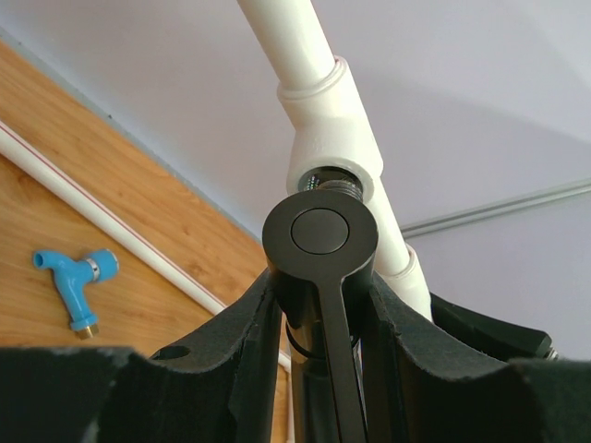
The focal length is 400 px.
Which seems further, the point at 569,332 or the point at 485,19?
the point at 569,332

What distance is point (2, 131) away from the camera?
1.415 feet

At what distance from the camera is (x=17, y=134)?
17.50 inches

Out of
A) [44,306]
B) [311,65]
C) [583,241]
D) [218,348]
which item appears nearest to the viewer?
[218,348]

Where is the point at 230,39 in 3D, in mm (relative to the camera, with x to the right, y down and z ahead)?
(-86, -242, 538)

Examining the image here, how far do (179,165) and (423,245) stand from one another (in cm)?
62.2

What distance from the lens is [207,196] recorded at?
851 mm

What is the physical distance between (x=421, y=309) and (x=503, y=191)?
768 mm

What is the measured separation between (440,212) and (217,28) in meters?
0.695

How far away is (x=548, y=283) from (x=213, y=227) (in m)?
0.742

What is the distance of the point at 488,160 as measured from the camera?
0.805 meters

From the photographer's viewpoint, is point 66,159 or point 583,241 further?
point 583,241

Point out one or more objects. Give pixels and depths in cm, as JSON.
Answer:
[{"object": "dark faucet", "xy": [320, 231], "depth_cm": 10.5}, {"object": "tee socket", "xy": [333, 139], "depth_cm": 16.7}]

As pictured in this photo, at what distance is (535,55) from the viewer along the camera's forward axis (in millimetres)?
585

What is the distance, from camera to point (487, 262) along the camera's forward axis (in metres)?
0.926

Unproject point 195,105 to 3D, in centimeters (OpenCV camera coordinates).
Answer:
(-15.5, -18.1, 63.7)

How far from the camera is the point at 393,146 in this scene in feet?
2.448

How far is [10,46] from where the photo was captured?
51.4cm
